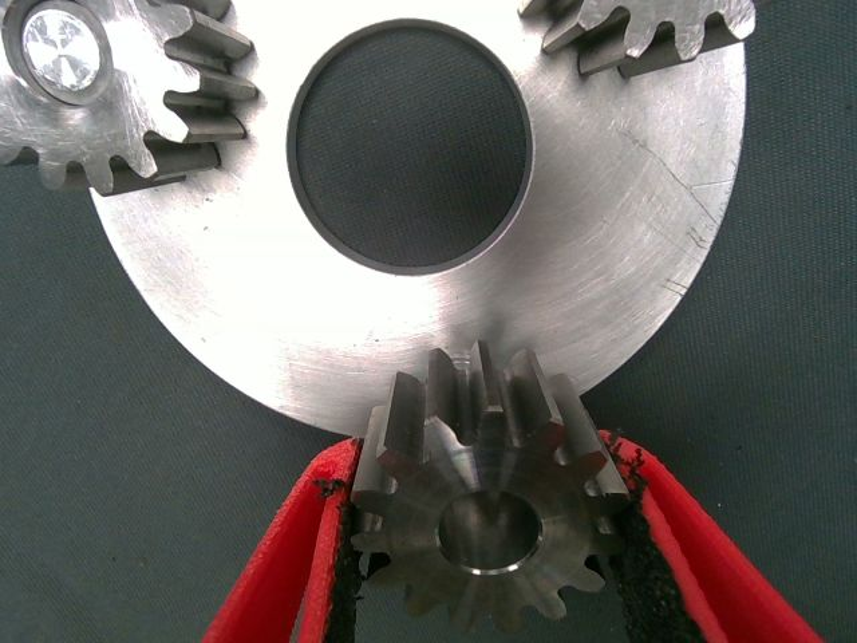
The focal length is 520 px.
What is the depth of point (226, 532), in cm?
14.6
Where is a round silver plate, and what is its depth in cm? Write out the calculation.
Location: (311, 328)
Opposite edges: (102, 217), (721, 217)
Size in the image = 721 - 102 = 619 px
Real size: about 13.3 cm
Distance from the camera = focal length * real size / size in the image = 520 * 13.3 / 619 = 11.2 cm
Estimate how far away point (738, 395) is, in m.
0.132
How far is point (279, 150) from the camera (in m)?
0.106
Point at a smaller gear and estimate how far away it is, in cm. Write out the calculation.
Location: (489, 488)
Opposite edges: (360, 466), (615, 511)
Size in the image = sqrt((615 - 360)^2 + (511 - 466)^2) = 259 px
Real size: about 3.9 cm
Distance from the camera = focal length * real size / size in the image = 520 * 3.9 / 259 = 7.8 cm
